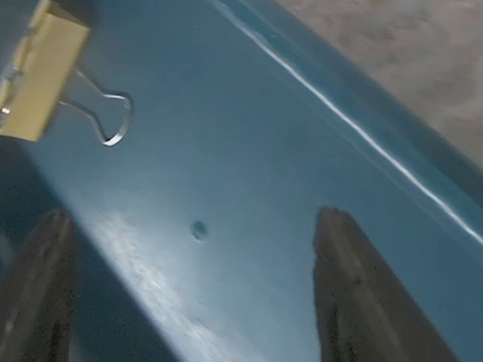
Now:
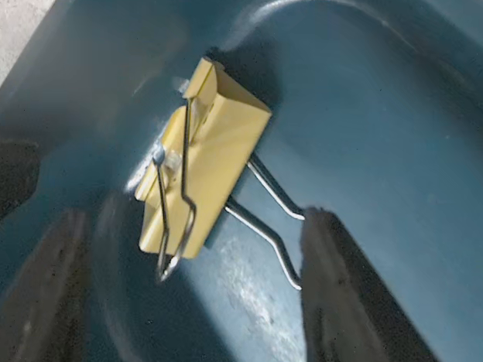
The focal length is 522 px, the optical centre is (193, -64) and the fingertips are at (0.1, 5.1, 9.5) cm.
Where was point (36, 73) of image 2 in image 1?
out of view
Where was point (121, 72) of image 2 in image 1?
out of view
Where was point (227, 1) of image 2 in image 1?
out of view
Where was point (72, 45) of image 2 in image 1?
out of view
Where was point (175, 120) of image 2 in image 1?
[21, 45]
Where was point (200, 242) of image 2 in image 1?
[40, 128]
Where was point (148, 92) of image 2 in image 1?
[0, 29]
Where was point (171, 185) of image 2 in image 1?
[16, 87]
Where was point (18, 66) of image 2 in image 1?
out of view
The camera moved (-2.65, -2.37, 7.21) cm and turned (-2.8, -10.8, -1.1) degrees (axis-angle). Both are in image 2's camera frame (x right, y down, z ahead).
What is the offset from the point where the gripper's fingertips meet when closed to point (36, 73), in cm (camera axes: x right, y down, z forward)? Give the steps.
Match in image 1: out of view, so can't triangulate
Depth ≈ 13.8 cm
Right of the camera ≈ -4.1 cm
Down from the camera ≈ 3.4 cm
Offset = (right, down, depth) − fingertips = (-4.1, 3.4, 13.8) − (0.1, 5.1, 9.5) = (-4.2, -1.7, 4.3) cm
Is that point where the fingertips would close? no
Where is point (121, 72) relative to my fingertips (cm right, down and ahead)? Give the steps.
Match in image 1: out of view, so can't triangulate
Depth ≈ 15.7 cm
Right of the camera ≈ -2.2 cm
Down from the camera ≈ 3.8 cm
Offset = (right, down, depth) − fingertips = (-2.2, 3.8, 15.7) − (0.1, 5.1, 9.5) = (-2.3, -1.3, 6.2) cm
Is that point where the fingertips would close? no
